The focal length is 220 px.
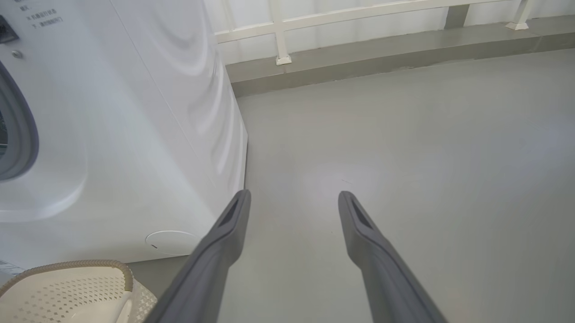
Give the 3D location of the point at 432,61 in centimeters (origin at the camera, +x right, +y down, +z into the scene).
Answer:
(66.8, -46.3, 104.6)

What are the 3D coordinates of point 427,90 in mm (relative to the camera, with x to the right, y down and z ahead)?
(557, -282, 901)

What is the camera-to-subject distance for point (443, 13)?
1.158 metres

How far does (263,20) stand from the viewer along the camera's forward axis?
3.486 feet

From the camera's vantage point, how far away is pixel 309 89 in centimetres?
104.7

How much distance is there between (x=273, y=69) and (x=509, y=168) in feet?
3.149

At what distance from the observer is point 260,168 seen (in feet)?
2.303

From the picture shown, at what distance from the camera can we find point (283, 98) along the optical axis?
40.07 inches

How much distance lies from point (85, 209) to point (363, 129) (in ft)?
2.465

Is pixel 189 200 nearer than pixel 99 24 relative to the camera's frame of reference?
No

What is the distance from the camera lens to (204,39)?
0.520 meters

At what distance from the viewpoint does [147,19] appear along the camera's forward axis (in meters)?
0.286

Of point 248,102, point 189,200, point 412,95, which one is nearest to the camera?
point 189,200

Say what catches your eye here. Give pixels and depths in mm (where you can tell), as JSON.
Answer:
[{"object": "round white filter cap", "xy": [172, 241], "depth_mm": 435}, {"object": "pale railing", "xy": [361, 16], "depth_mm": 1048}, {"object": "grey gasket", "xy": [20, 125]}]

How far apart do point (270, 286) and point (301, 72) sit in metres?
0.909

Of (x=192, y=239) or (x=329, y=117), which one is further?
(x=329, y=117)

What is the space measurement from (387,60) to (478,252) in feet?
2.928

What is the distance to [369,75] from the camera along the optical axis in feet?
3.498
